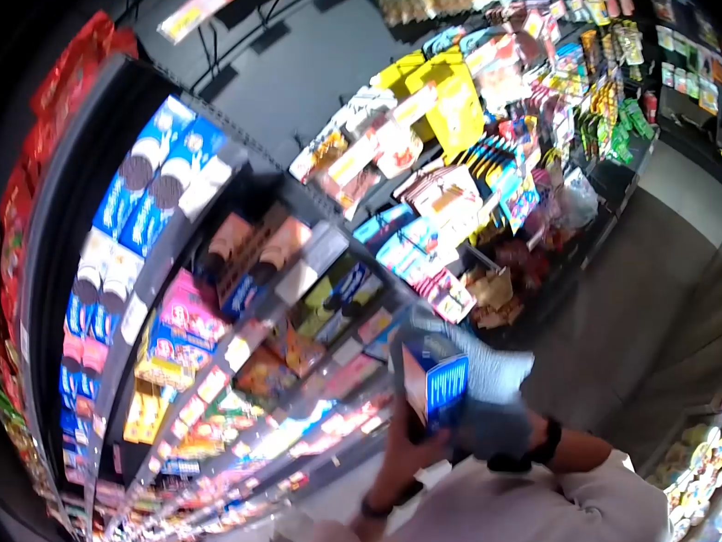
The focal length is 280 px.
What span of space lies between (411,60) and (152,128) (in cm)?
68.4

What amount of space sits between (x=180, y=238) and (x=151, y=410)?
601 millimetres

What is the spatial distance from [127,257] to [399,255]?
2.242 feet

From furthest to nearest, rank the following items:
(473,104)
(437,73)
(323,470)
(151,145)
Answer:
(323,470) > (473,104) > (437,73) > (151,145)

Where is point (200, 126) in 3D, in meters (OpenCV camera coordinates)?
(-0.210, -0.193, 0.293)

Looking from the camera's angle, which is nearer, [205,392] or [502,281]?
[205,392]

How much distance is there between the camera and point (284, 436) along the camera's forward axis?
32.68 inches

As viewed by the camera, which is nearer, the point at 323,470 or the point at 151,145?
the point at 151,145

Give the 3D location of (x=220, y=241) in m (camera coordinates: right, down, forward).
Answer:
(-0.277, -0.062, 0.511)

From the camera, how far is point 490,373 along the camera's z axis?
245 millimetres

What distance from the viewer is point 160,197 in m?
0.311

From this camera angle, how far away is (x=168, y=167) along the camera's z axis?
29.8 cm

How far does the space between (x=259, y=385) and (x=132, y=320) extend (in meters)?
0.372

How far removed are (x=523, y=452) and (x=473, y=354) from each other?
156 millimetres

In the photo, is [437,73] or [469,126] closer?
[437,73]

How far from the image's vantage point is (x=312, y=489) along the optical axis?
1.547m

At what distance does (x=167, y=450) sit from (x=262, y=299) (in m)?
0.595

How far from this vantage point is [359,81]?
0.623m

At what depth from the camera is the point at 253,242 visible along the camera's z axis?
0.493 meters

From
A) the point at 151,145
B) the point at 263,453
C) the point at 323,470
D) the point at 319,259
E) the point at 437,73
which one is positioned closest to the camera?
the point at 151,145

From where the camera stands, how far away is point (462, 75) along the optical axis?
548 mm

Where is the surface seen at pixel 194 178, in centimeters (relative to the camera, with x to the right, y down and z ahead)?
(-22.5, -12.9, 32.3)

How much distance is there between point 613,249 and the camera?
42.23 inches
